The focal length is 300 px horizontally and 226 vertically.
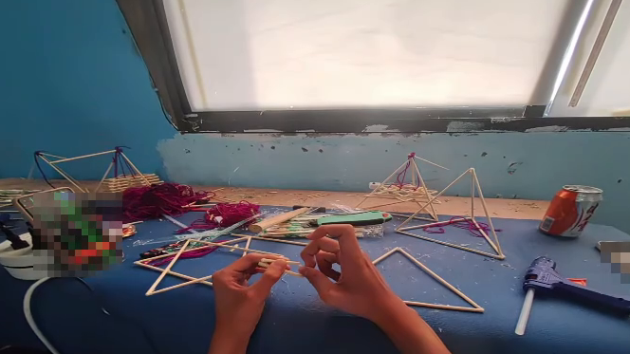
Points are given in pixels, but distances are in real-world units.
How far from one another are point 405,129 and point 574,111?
1.235 feet

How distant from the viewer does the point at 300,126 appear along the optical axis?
914 millimetres

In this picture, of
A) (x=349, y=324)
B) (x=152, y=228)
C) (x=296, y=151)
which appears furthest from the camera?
(x=296, y=151)

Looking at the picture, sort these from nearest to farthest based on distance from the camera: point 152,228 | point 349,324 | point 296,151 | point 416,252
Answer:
point 349,324 < point 416,252 < point 152,228 < point 296,151

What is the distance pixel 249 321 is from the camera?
11.27 inches

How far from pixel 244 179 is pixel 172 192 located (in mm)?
285

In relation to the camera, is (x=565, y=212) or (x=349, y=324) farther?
(x=565, y=212)

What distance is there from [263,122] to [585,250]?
0.846 metres

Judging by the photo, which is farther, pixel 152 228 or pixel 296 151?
pixel 296 151

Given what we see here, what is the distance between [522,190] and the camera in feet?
2.720

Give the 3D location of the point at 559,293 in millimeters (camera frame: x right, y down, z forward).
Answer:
(300, 184, 326)

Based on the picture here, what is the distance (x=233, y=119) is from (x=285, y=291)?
0.757m

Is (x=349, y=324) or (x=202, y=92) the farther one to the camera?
(x=202, y=92)

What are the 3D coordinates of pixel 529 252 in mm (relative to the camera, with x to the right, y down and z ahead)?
(356, 162, 465)

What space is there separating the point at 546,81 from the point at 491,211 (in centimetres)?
40.2

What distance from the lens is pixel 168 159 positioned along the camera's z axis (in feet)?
3.463

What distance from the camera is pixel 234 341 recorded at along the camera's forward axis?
27.3cm

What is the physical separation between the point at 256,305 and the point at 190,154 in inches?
34.14

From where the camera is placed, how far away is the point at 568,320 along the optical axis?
0.290 metres

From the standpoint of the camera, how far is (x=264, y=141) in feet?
3.134

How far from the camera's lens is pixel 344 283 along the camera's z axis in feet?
0.890

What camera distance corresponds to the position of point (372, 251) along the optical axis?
47.8 centimetres

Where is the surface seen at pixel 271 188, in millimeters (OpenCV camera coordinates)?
(-142, 50, 1001)
